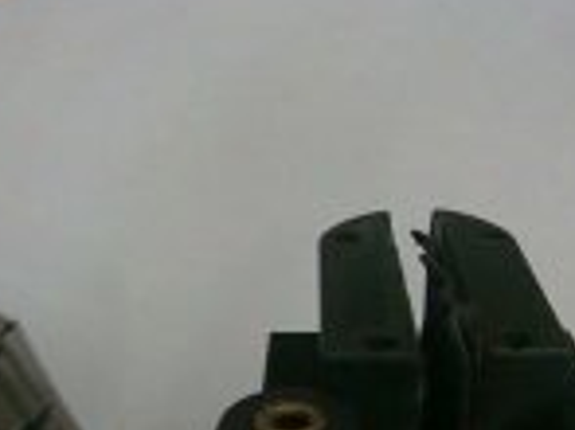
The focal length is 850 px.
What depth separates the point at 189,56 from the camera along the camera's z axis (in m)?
0.373

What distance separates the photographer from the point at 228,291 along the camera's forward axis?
0.985 feet

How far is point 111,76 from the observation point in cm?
36.7

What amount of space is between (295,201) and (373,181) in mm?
31

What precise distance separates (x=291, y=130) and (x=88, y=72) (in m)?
0.093

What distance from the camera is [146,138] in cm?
34.5

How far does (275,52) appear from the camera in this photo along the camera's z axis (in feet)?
1.221

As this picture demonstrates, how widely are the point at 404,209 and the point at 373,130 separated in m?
0.041

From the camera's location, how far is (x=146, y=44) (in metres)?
0.379

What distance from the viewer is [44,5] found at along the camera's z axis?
0.396 meters

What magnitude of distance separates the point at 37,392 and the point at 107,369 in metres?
0.090

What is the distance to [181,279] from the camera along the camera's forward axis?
0.998 ft

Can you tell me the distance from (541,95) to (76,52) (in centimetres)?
19.9

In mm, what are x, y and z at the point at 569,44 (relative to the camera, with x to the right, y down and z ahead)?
(123, -74, 368)

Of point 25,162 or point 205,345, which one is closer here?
point 205,345

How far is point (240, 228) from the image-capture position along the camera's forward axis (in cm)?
31.6

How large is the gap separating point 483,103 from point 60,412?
21.8 centimetres

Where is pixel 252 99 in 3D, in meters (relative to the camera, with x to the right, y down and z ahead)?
(-0.014, -0.047, 0.356)

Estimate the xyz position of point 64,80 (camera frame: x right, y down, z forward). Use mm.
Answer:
(-94, -57, 367)

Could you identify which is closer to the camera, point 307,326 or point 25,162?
point 307,326
